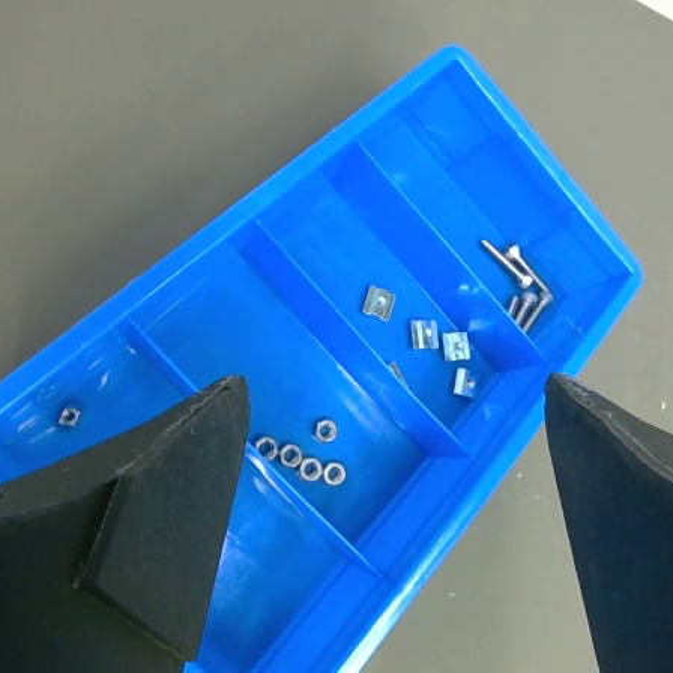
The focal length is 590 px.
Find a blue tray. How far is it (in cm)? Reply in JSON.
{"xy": [437, 169], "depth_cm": 43.3}
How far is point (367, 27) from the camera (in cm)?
44.3
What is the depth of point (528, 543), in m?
0.408
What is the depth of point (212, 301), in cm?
35.2
